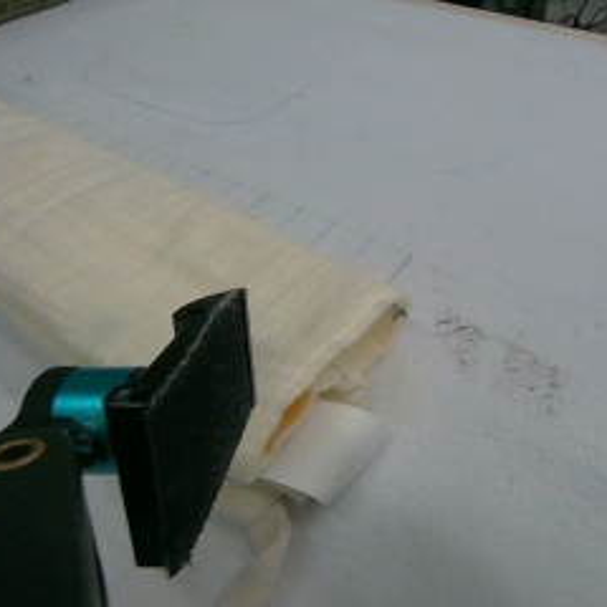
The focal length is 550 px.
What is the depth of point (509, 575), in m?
0.141
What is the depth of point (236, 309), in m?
0.098
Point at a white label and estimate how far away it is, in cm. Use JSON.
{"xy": [327, 459], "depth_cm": 15.8}
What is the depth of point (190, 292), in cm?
18.8
